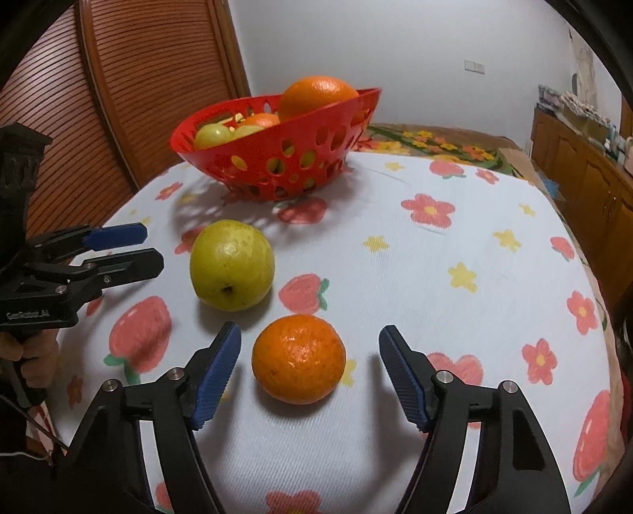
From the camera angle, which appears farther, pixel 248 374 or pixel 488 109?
pixel 488 109

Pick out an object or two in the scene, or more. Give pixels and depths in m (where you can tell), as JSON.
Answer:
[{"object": "round table", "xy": [454, 257], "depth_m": 0.169}, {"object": "red basket", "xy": [276, 157], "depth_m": 0.176}, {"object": "small orange", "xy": [299, 363], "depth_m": 0.096}, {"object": "brown slatted door", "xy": [98, 98]}, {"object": "yellow-green fruit", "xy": [232, 264], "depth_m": 0.130}]

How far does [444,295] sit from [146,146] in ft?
3.182

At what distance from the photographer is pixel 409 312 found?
0.475ft

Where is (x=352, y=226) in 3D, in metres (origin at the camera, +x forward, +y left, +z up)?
(0.208, -0.031, 0.026)

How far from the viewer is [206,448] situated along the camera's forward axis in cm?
9.5

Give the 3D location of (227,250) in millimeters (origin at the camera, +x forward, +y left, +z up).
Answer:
(131, 50, 4)

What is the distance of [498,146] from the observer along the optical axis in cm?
90.8

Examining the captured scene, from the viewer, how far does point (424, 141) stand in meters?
1.002

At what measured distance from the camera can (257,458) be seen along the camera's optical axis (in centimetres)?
9.2

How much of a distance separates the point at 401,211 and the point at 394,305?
0.337 feet

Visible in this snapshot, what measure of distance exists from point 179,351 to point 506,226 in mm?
300

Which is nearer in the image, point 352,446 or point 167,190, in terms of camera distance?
point 352,446

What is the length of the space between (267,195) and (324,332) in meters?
0.172

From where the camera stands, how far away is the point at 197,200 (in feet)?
0.952

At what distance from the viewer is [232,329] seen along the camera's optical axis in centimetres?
10.8

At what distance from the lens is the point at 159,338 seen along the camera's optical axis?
0.494ft
